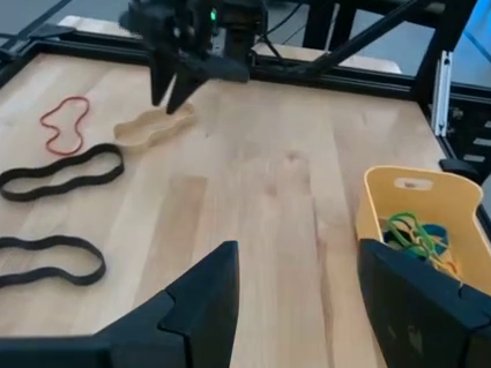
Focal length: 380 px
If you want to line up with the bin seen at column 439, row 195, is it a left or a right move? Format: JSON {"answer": "right"}
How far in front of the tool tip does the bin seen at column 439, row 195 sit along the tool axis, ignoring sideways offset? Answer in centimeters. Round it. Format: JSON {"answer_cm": 32}
